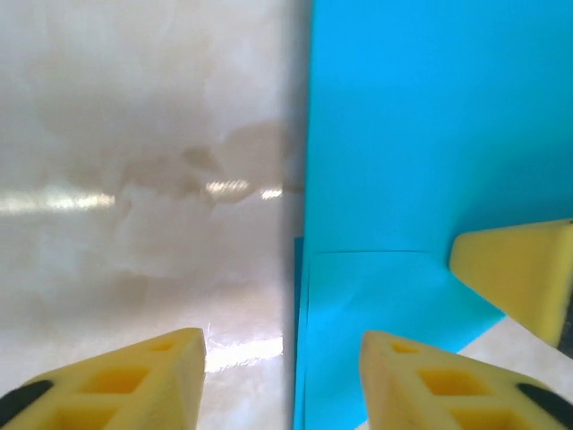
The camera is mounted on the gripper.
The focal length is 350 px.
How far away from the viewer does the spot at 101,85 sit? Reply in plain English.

Measured from the camera, the spot at 101,85 is 0.11 metres away.

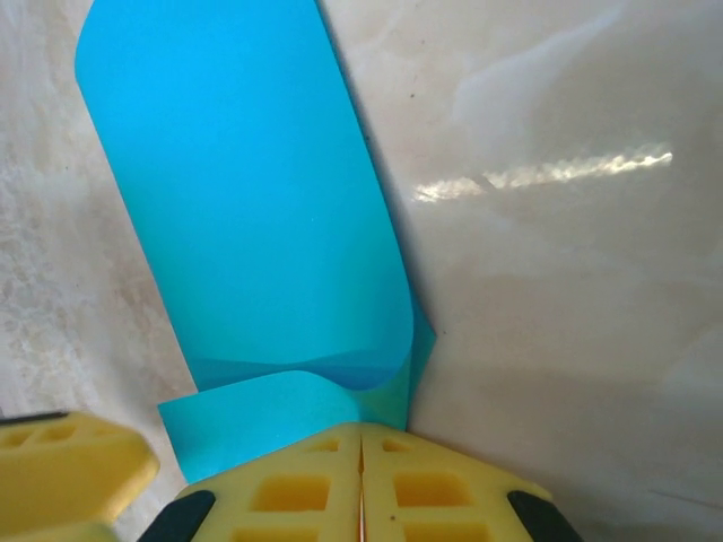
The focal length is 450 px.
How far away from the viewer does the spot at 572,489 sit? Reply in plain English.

Measured from the camera, the spot at 572,489 is 0.07 metres away.

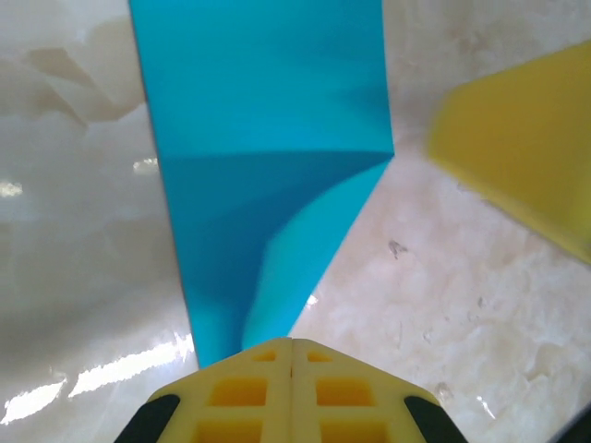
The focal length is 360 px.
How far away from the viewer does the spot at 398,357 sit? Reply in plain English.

Measured from the camera, the spot at 398,357 is 0.18 metres away.

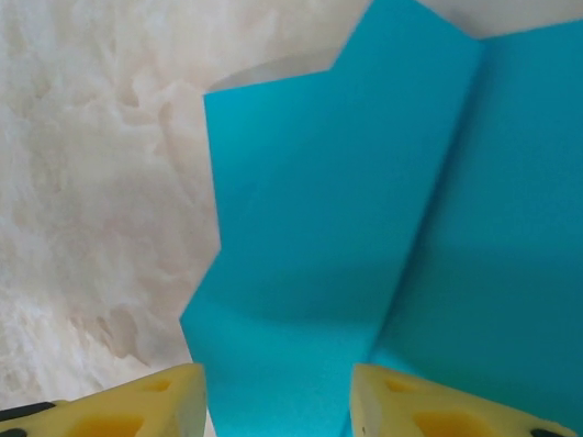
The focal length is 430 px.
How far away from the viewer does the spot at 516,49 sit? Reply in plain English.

Measured from the camera, the spot at 516,49 is 0.07 metres away.

